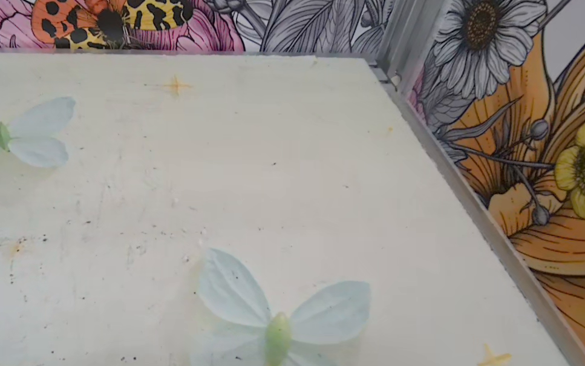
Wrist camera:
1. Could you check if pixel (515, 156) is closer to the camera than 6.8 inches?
no
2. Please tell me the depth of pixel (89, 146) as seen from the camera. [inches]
10.9 inches
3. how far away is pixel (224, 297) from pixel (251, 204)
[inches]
2.8 inches
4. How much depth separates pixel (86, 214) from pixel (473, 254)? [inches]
2.0 inches
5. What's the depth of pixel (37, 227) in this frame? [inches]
8.7 inches
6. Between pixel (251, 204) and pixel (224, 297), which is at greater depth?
pixel (251, 204)
